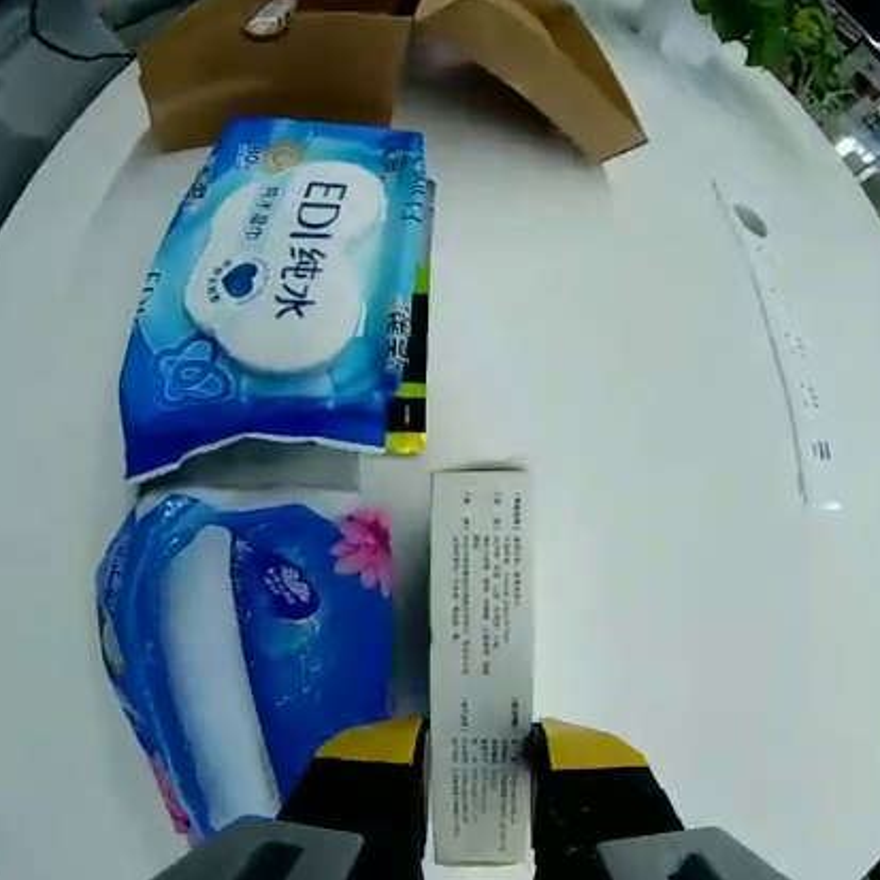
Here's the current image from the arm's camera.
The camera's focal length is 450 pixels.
Input: What width must the gripper clear to close on the narrow white printed carton located at [480, 676]?
Output: 2.7 cm
Input: Checking: how far is the wipes pack located at [280, 292] from my camera right now?
Output: 13.9 cm
Input: How far is the tissue pack located at [248, 644] from me, looking through this camera?
Output: 9.8 cm
Input: i need the depth for the narrow white printed carton located at [480, 676]
Output: 11.5 cm
